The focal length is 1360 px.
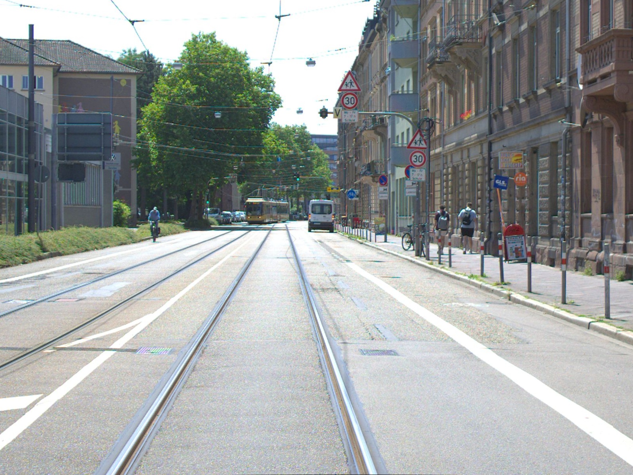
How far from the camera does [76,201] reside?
79.4m

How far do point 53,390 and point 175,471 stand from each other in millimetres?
3724

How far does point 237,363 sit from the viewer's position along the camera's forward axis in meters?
13.5

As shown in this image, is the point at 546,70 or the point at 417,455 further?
the point at 546,70

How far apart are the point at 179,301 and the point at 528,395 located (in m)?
11.7

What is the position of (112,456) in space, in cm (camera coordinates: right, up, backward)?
(-128, -136, -852)

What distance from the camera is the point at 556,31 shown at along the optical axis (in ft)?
122

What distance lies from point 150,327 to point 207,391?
608 cm

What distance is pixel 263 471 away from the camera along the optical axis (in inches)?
314

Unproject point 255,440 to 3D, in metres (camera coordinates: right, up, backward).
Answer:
(-0.40, -1.33, -8.91)

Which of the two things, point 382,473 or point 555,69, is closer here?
point 382,473

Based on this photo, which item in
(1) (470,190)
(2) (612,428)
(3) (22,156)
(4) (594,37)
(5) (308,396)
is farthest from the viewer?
(3) (22,156)

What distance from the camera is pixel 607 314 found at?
20126mm

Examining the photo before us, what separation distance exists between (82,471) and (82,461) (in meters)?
0.34

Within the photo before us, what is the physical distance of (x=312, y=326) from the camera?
18.1m

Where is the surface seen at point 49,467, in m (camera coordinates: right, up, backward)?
(-1.59, -1.36, -8.10)

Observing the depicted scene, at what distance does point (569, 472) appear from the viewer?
26.5ft

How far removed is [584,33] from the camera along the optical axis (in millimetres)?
33549

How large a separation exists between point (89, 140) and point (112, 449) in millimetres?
67636

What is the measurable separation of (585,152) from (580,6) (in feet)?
11.9

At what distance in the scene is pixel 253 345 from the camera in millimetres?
15380

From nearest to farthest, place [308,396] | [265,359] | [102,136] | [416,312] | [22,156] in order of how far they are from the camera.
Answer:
[308,396], [265,359], [416,312], [22,156], [102,136]

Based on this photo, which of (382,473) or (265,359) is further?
(265,359)
